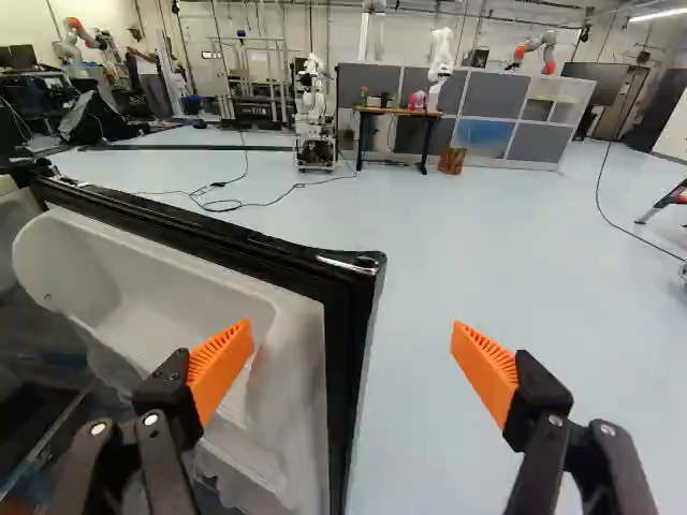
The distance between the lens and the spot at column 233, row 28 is 6.08m.
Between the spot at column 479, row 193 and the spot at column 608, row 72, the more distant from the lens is the spot at column 608, row 72.
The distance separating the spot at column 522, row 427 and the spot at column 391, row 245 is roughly 1.74m.
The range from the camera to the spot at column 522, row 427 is 0.11m.
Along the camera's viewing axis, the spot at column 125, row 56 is 5.10m out.
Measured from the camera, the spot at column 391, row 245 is 1.83m away.
